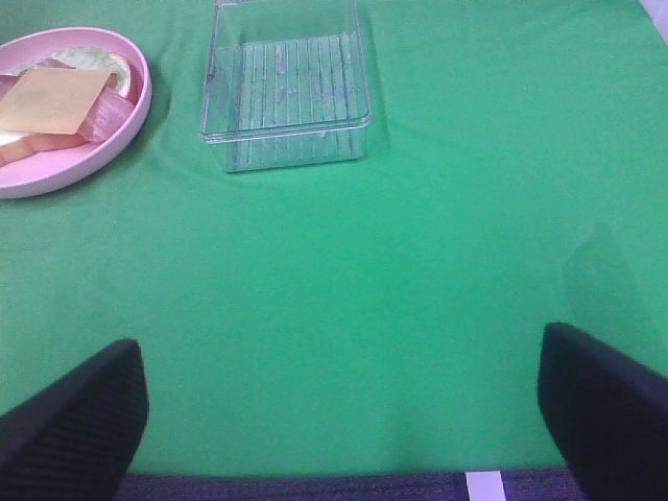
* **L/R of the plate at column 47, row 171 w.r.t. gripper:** Left.
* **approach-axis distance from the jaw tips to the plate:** 0.339 m.
